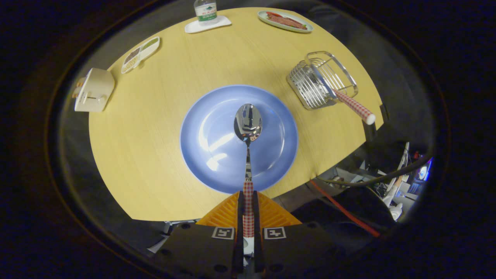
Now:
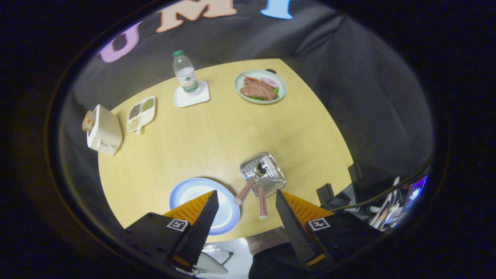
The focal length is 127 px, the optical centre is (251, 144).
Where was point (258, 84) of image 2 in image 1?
[285, 19]
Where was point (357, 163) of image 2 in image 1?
[386, 104]
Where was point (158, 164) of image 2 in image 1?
[163, 89]
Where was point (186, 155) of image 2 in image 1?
[206, 69]
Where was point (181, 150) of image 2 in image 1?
[199, 65]
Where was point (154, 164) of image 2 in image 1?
[157, 91]
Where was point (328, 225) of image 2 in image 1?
on the gripper
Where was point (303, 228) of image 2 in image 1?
on the gripper
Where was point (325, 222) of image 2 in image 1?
on the gripper
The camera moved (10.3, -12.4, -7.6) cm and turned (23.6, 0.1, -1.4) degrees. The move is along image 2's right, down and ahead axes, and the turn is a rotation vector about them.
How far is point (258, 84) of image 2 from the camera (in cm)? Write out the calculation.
Same point in image 1: (285, 19)
Lens distortion: too large to triangulate
Depth by eye ≈ 47.0 cm
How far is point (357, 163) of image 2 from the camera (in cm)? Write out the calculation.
Same point in image 1: (386, 104)
Lens distortion: too large to triangulate
Depth by eye ≈ 35.9 cm
